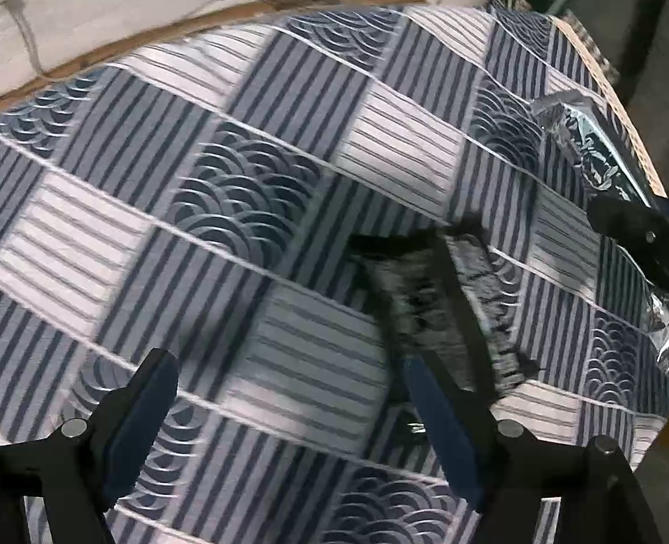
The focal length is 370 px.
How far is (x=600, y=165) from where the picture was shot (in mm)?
140

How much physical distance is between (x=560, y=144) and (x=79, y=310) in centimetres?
26.2

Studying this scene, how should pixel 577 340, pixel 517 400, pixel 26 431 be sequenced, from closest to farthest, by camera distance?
pixel 26 431
pixel 517 400
pixel 577 340

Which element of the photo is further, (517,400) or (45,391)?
(517,400)

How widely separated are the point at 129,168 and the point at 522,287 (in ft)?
0.833

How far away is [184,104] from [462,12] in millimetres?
248

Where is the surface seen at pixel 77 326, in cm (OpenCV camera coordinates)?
(-12.7, 2.9, 14.9)

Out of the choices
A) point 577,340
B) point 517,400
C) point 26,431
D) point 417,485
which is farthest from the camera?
point 577,340

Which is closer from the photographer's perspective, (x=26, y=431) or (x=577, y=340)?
(x=26, y=431)

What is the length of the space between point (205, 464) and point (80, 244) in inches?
5.14

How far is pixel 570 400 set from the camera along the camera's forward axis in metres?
0.207

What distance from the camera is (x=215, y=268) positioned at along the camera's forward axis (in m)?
0.181

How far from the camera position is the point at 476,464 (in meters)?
0.069

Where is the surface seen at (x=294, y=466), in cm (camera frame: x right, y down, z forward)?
(-1.8, 9.9, 16.8)

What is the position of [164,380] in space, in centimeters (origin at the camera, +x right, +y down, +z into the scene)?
(-4.8, 3.2, 9.5)

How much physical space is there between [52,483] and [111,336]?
122 millimetres

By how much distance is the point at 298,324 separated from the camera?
18.7cm

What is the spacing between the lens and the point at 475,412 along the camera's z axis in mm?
82

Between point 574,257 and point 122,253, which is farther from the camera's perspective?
point 574,257

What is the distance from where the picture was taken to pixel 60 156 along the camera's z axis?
0.158 meters

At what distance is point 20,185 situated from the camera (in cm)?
14.8

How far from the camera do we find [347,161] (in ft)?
0.694

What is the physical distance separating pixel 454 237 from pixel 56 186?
8.82 inches
